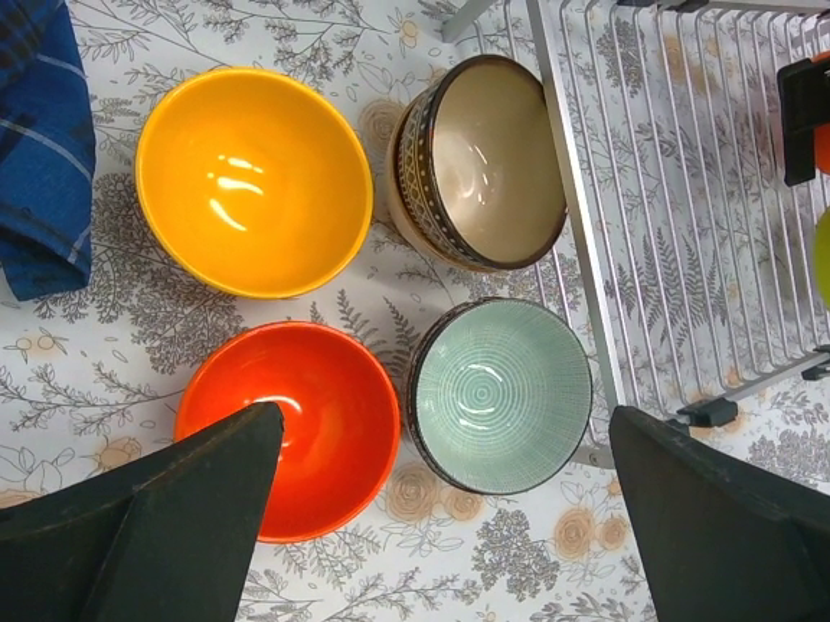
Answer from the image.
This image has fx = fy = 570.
Work out whether the beige bowl seen at <483, 159> or the orange-yellow bowl seen at <252, 180> is the more distant one. Tell me briefly.
The beige bowl is the farther one.
Could a parallel gripper set to 2.3 inches close around the orange-yellow bowl seen at <252, 180>?
no
Work out how far the pale grey-green bowl seen at <502, 392> is from the camera's viewpoint. Tell me briefly.
13.8 inches from the camera.
